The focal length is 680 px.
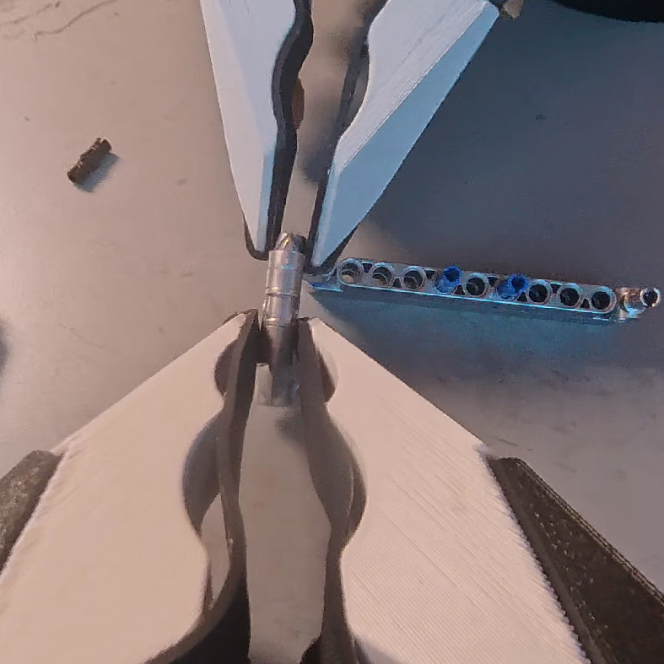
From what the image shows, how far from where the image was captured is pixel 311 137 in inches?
8.76

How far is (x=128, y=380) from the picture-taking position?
0.567 ft

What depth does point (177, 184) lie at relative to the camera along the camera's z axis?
0.21 metres

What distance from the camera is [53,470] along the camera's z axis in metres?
0.09

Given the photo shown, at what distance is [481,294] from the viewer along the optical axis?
0.19 metres

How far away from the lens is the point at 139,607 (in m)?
0.07
